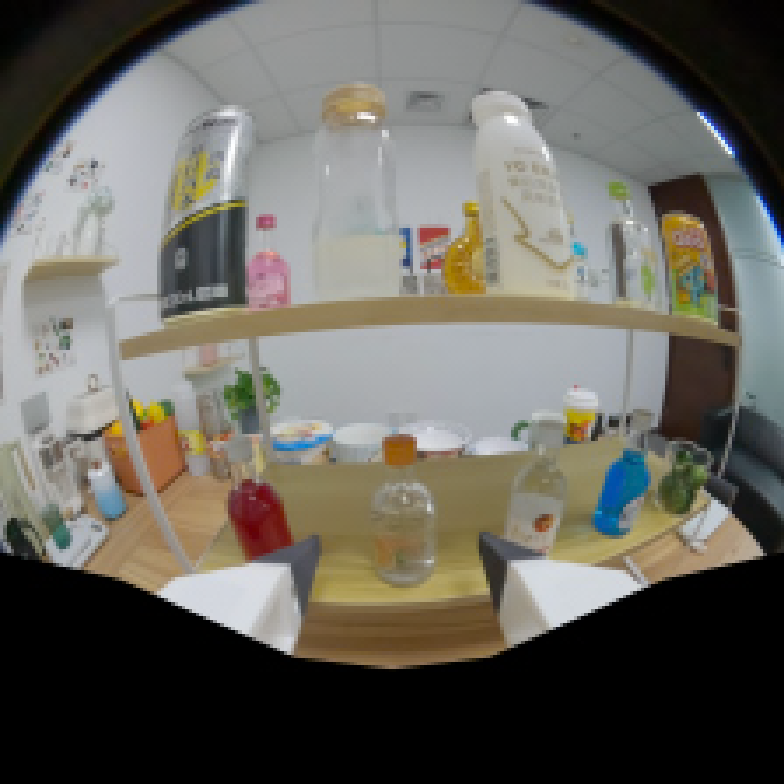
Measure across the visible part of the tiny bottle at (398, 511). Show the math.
True span ≈ 3.5 cm
Opposite edges: (372, 511), (435, 511)
Span in pixels = 435 - 372 = 63 px
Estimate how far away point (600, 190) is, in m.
1.632
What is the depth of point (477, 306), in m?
0.113
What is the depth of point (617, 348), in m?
1.968
